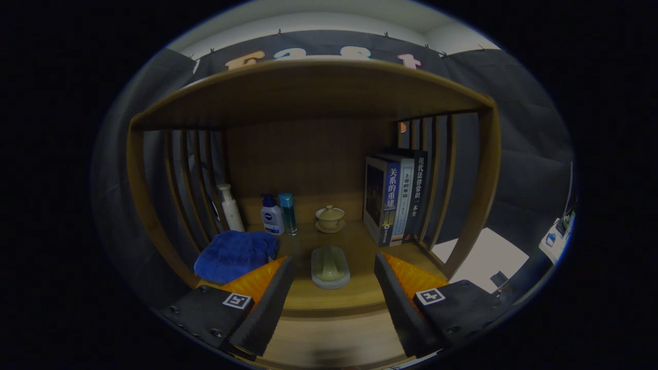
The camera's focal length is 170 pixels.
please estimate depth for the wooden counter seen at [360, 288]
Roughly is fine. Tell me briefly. 259 millimetres.
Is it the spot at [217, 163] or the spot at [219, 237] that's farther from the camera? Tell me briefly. My answer is the spot at [217, 163].
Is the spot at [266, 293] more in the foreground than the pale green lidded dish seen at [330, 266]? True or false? True
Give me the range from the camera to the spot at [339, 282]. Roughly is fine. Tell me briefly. Close to 258 millimetres.
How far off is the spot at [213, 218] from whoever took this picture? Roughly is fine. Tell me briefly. It's 339 millimetres away.
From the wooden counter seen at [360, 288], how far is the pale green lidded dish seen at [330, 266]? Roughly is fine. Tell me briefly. My estimate is 77 millimetres.
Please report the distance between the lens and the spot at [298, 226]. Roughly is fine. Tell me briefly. About 499 millimetres from the camera.
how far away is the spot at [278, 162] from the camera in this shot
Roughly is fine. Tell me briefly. Close to 449 millimetres.
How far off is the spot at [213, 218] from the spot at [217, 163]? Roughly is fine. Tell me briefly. It comes to 168 millimetres.
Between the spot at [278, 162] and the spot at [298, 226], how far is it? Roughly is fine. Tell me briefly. approx 228 millimetres
